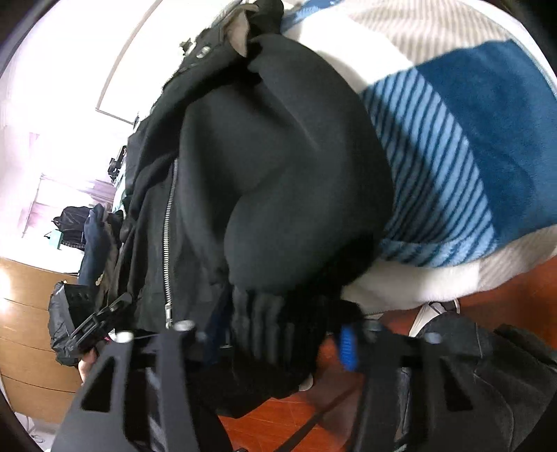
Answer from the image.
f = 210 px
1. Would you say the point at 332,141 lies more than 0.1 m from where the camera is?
no
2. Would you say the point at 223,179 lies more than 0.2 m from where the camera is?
no
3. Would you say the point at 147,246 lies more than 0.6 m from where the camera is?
no
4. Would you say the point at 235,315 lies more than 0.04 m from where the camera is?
yes
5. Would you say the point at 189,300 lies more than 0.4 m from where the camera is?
no
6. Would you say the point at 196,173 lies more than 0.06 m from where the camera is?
yes
